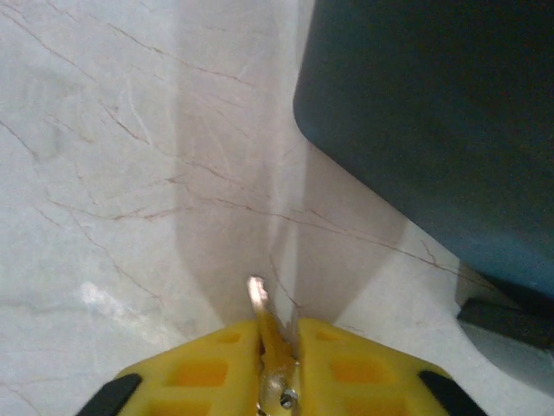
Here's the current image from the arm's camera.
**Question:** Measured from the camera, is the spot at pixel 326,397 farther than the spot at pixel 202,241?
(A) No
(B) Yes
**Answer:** (A)

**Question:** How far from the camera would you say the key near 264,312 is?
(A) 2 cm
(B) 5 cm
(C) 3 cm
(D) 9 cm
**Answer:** (D)

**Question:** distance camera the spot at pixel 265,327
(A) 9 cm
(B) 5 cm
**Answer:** (A)

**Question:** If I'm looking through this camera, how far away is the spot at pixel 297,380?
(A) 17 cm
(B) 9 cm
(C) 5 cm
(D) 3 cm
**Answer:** (B)

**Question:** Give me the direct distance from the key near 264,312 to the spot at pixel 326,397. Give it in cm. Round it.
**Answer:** 4 cm

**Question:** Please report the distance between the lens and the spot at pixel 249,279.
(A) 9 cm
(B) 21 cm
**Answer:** (A)

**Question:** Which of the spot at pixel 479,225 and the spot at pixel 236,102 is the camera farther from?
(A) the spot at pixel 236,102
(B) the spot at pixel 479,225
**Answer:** (A)

